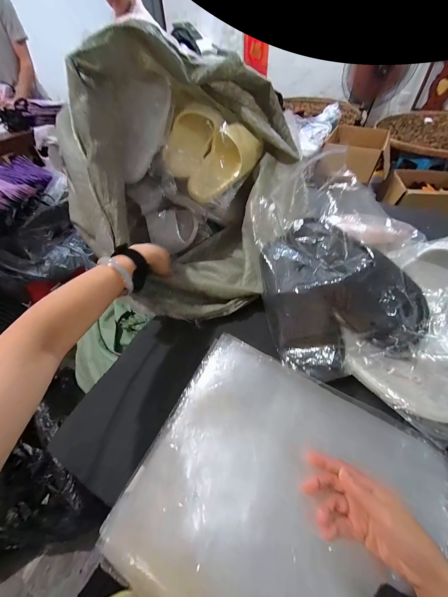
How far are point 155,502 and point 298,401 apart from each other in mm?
241

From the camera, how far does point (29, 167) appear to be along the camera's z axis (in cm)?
100.8

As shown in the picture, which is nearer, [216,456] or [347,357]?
[216,456]

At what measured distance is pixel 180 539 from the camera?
10.22 inches

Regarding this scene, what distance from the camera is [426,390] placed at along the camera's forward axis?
29.3 centimetres

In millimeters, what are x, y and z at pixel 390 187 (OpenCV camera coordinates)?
(1393, -932, 1861)

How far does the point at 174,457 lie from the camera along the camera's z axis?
1.029 ft

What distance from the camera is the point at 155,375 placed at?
1.361 feet

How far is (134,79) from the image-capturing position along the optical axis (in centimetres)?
43.9

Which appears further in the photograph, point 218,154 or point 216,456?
point 218,154

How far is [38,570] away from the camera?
31.91 inches

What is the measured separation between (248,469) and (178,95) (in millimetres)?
952

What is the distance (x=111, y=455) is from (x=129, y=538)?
114 mm

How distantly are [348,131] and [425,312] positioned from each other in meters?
2.570

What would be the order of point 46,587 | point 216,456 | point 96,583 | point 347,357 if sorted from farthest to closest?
point 46,587, point 96,583, point 347,357, point 216,456

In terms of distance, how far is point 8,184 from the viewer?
37.38 inches

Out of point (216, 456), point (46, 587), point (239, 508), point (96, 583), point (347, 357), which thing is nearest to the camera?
point (239, 508)

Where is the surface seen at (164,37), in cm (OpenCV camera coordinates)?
(-11.1, -48.6, 41.4)

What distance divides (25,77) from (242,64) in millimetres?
1896

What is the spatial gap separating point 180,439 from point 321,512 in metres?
0.198

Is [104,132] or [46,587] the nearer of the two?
[104,132]

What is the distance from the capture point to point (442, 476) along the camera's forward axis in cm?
28.6

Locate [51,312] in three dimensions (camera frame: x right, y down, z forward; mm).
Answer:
(-195, 15, 252)
